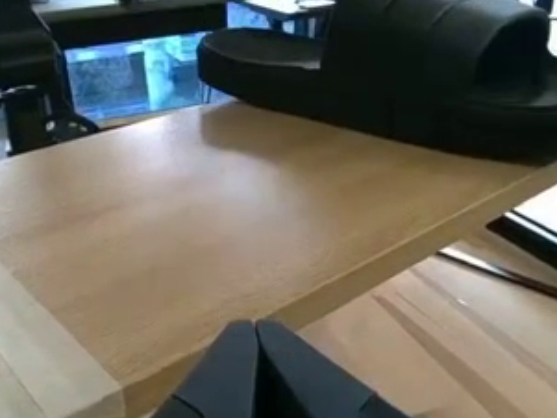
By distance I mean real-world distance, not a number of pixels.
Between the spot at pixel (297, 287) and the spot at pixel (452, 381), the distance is 21.8 cm.
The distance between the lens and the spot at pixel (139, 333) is 15.9 cm.
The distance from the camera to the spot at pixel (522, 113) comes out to 25.4 cm.
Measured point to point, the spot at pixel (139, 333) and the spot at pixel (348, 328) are 26.7 cm apart.
